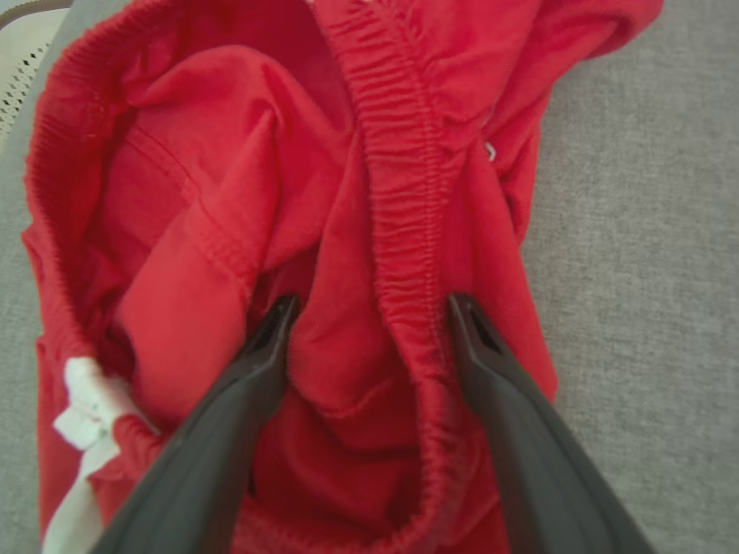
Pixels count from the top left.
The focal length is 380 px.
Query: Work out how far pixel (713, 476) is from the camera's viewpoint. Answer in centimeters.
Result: 8.6
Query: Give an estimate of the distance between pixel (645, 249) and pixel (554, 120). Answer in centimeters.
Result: 4.7
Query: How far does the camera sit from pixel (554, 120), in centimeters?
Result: 11.4
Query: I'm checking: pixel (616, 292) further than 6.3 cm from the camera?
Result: yes
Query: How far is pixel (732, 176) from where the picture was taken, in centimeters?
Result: 10.5
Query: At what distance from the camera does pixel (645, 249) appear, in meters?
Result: 0.101
